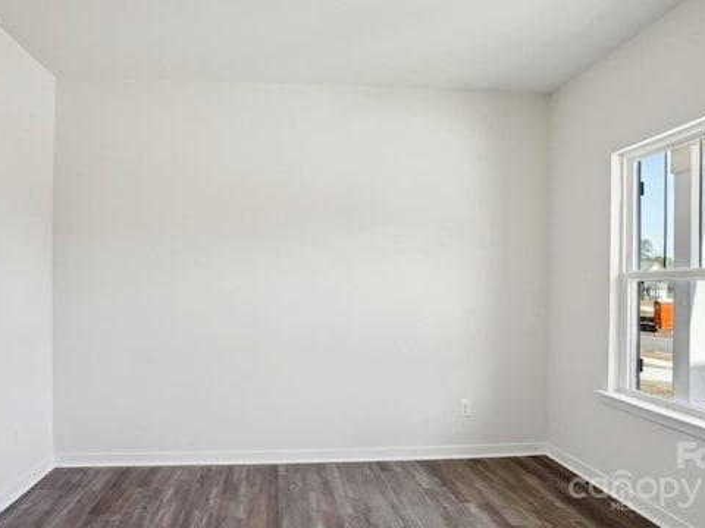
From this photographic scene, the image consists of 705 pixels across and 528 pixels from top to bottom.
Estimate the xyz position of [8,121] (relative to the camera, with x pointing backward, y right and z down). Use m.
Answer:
(-3.06, -1.88, -0.78)

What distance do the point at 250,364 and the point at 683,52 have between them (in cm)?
306

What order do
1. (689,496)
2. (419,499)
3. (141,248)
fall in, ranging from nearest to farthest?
(689,496)
(419,499)
(141,248)

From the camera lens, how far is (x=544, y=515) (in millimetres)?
2921

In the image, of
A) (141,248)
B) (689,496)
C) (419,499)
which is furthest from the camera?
(141,248)

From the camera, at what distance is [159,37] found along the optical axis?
3.11 m

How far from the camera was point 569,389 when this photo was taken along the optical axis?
3.70 meters

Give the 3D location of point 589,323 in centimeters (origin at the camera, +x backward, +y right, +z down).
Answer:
(-346, 148, 37)

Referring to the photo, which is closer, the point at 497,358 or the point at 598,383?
the point at 598,383

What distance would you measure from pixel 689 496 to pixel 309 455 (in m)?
2.24

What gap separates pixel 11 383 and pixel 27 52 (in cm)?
192

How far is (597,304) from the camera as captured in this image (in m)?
3.38

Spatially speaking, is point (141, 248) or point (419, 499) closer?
point (419, 499)

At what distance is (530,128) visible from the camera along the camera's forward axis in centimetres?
402

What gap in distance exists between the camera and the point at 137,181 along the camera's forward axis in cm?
372

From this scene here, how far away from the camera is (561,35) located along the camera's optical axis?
119 inches

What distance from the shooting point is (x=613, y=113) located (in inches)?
127

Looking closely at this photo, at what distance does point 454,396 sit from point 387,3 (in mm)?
2577

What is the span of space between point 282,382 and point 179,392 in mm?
684

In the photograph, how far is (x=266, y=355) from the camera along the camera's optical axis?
149 inches

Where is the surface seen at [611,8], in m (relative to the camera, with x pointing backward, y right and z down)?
(-2.71, 1.27, -1.25)

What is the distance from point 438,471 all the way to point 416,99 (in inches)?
99.9
